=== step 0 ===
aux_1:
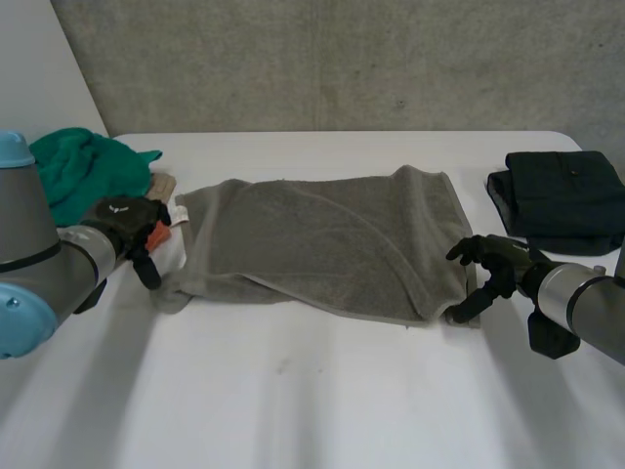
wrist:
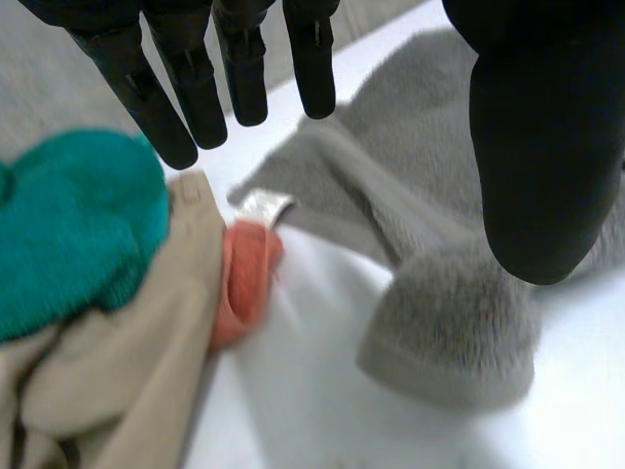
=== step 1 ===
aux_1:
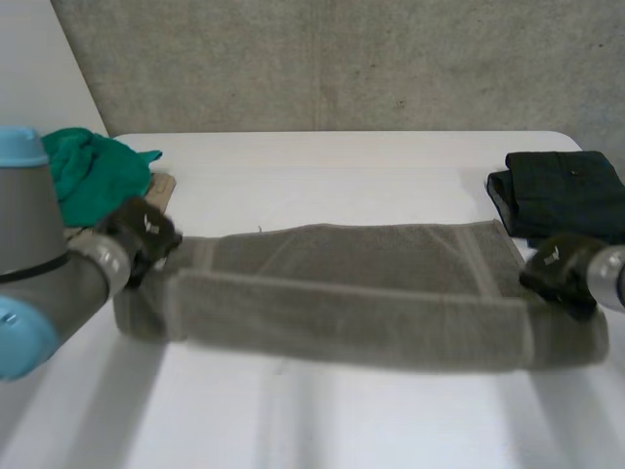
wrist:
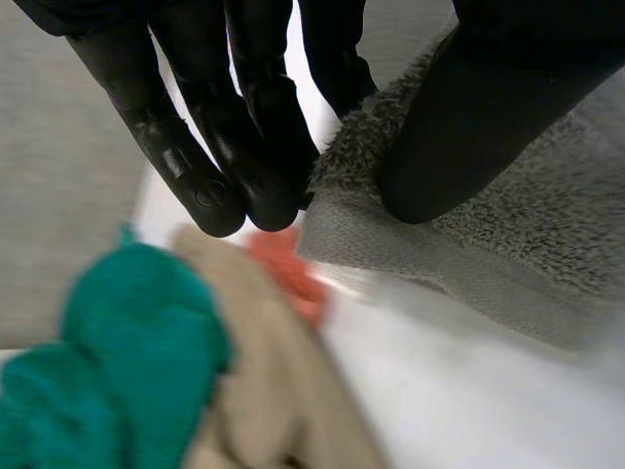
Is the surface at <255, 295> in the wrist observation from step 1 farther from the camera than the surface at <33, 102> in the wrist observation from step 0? no
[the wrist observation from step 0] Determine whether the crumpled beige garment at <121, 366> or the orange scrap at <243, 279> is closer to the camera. the crumpled beige garment
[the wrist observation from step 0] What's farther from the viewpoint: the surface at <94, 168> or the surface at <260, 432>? the surface at <94, 168>
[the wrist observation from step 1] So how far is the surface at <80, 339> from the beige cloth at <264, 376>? roughly 0.167 m
